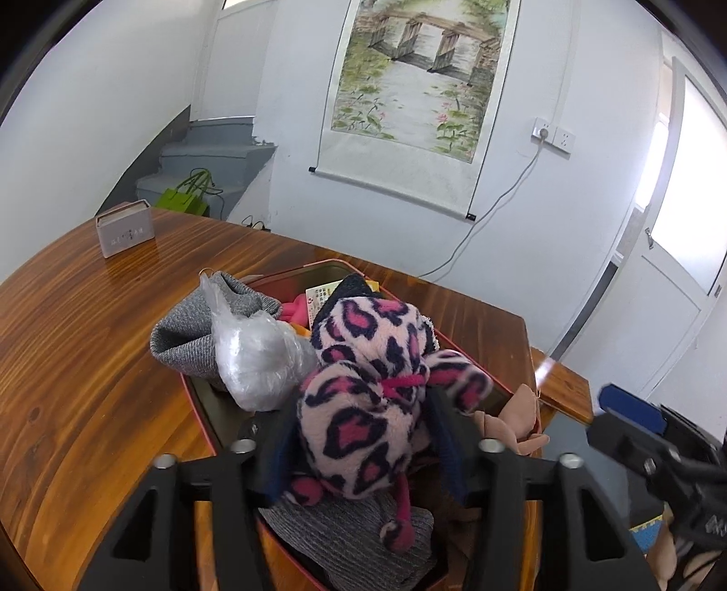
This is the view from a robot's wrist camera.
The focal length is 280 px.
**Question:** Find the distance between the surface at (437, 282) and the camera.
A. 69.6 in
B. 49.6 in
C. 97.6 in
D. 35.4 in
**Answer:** B.

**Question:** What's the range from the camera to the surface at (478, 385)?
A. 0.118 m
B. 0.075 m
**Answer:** A.

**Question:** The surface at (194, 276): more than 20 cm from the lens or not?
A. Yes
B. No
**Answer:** A.

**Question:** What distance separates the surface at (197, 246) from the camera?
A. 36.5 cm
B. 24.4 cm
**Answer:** A.

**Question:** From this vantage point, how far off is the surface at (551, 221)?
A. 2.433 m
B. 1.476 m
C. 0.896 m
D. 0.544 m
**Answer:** C.

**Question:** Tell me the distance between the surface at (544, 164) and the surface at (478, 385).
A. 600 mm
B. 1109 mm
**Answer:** B.

